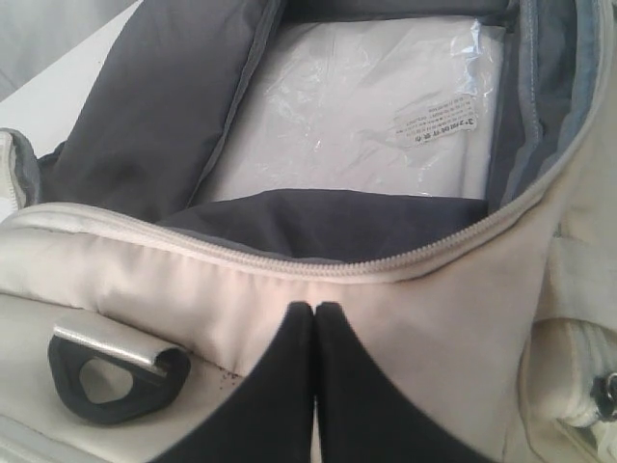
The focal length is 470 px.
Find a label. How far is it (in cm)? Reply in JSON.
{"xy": [453, 116], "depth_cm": 29.9}
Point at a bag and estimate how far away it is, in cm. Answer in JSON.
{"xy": [180, 323], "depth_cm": 14.9}
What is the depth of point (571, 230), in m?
0.173
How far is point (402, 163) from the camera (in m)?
0.293
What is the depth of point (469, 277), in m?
0.136
